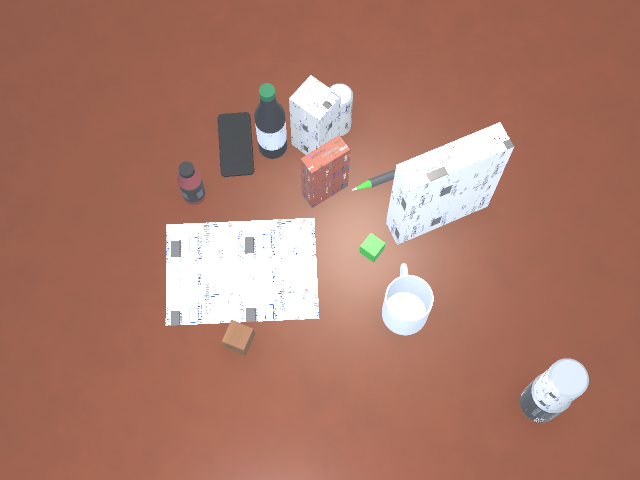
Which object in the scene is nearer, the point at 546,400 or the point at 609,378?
the point at 546,400

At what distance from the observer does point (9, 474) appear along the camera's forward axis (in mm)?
1699

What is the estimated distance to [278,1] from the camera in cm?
205.3

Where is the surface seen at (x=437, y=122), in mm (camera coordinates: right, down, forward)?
(246, -246, 1949)

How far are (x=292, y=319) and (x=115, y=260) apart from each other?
0.37 meters

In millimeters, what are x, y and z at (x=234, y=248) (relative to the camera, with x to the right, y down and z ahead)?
(-170, 17, 1851)

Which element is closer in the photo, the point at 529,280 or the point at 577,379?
the point at 577,379

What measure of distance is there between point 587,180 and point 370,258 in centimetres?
48.0

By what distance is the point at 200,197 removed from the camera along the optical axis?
1.86 metres

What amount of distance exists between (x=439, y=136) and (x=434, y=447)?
2.098ft

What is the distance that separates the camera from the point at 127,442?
1719mm

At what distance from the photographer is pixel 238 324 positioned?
1.75 m

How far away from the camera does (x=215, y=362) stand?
1771mm

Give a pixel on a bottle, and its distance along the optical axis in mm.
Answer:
(191, 183), 1794 mm

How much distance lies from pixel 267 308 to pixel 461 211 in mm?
427

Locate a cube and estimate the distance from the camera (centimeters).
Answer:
(238, 337), 174.1 centimeters

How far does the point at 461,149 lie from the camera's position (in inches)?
63.86

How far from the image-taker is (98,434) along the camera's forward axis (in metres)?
1.72
